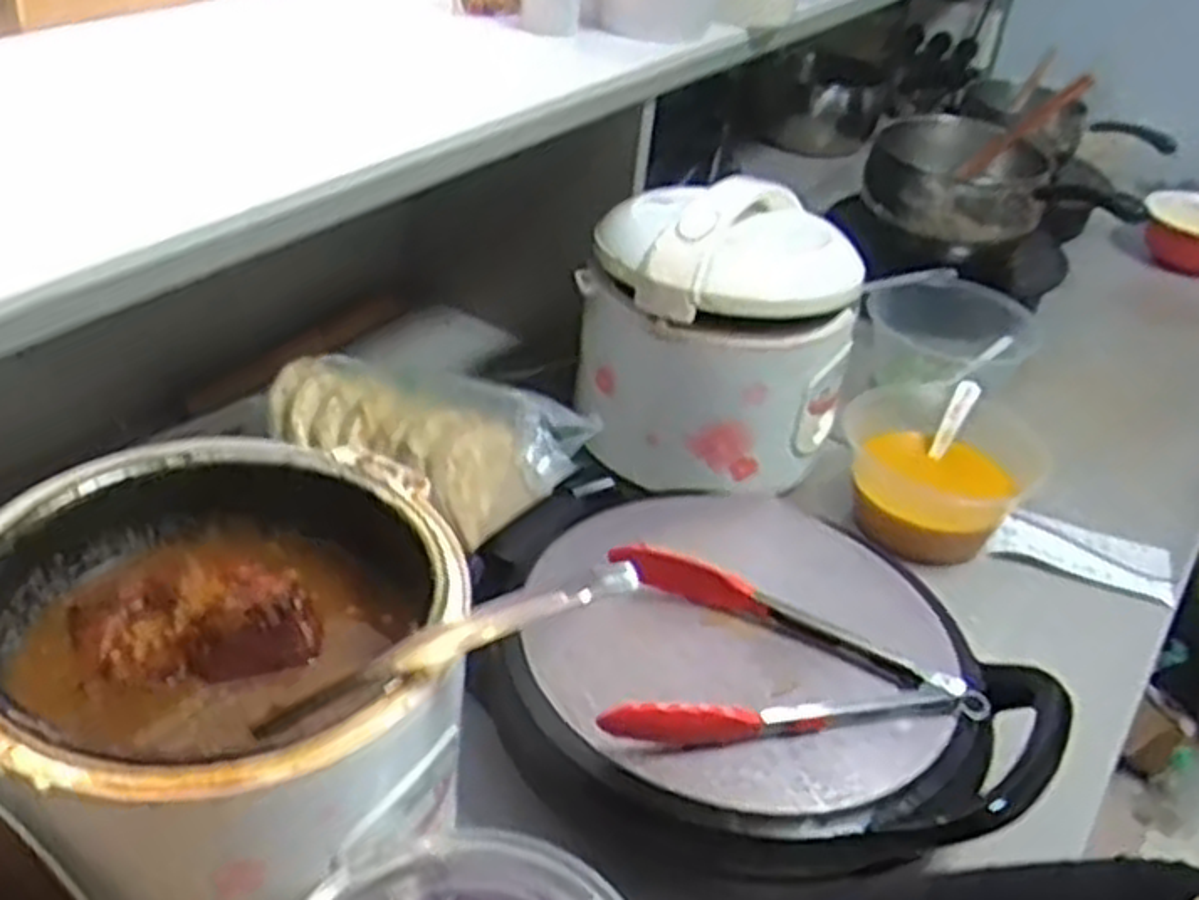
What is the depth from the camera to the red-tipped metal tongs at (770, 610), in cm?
72.2
